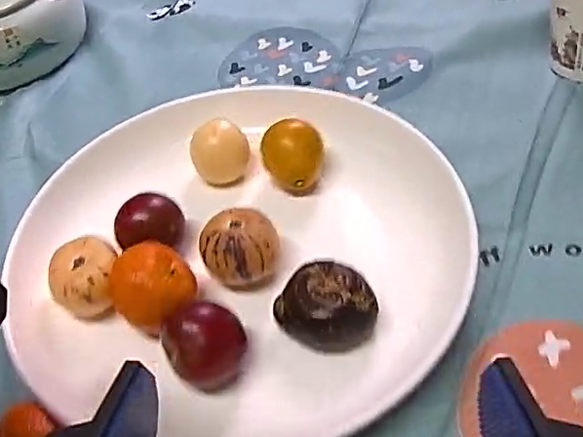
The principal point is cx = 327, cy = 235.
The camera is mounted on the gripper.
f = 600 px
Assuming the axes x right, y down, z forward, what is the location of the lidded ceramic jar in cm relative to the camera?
(-25.5, -16.2, 44.0)

